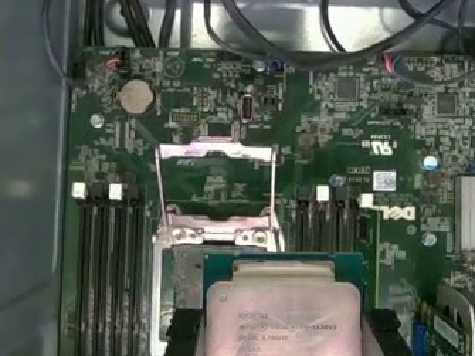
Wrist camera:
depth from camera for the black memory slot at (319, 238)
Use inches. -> 12.6 in
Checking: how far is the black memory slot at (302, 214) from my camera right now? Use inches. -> 12.6 in
